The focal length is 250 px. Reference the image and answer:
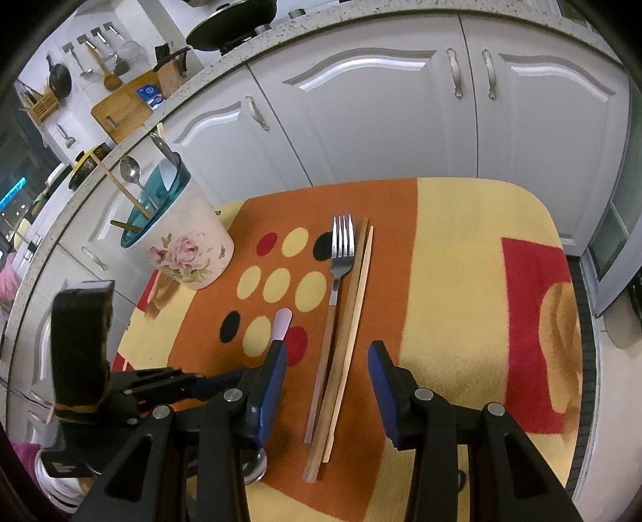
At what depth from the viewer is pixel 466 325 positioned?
15.8cm

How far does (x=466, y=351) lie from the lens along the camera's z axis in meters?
0.148

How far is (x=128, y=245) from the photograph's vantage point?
0.203 m

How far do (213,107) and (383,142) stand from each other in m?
0.448

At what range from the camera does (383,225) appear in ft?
0.778

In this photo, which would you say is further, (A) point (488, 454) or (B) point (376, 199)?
(B) point (376, 199)

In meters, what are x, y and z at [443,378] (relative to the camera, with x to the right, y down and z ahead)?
(0.082, 0.063, 0.146)

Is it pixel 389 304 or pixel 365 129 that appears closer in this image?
pixel 389 304

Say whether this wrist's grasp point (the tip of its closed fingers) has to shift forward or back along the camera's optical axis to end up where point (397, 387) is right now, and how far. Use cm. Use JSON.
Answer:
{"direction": "back", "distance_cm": 4.8}

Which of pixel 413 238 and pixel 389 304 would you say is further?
pixel 413 238

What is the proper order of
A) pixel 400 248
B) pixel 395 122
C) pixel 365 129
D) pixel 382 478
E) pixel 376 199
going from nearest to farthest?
1. pixel 382 478
2. pixel 400 248
3. pixel 376 199
4. pixel 395 122
5. pixel 365 129

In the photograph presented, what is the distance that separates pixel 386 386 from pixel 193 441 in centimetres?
7.3

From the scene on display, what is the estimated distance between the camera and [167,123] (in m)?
0.525

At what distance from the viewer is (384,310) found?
7.50 inches

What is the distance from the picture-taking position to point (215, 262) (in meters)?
0.280

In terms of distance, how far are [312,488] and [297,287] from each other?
17.7cm

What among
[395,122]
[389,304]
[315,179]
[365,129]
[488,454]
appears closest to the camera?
[488,454]

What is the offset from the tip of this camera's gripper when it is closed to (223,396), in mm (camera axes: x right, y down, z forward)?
(-36, 3, -54)

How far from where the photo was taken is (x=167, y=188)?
25.1cm

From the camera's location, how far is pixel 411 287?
19.2 centimetres

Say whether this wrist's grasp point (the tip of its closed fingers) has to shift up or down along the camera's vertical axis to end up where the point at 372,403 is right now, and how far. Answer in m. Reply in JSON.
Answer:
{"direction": "down", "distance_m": 0.045}

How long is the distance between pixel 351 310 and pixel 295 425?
101 millimetres

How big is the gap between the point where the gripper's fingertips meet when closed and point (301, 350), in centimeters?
7.4

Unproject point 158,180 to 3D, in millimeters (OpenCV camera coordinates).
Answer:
(-223, -142, 257)

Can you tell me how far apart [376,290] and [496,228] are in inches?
5.27

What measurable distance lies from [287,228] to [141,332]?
28.2 cm

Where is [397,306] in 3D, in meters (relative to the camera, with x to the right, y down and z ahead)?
(0.058, 0.017, 0.188)
